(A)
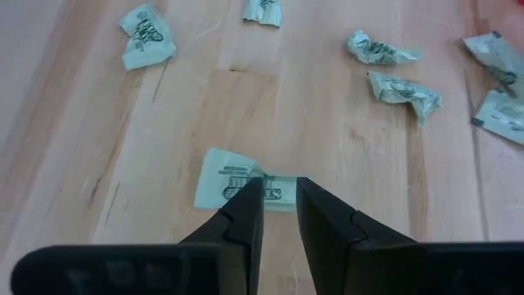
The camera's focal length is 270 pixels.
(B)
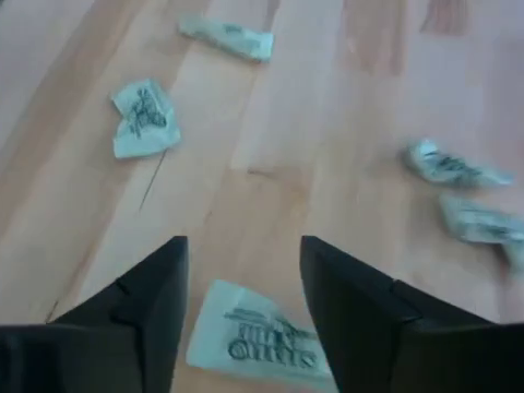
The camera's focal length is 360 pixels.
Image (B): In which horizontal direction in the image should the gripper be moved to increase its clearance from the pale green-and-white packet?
Right.

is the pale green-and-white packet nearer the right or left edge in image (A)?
Right.

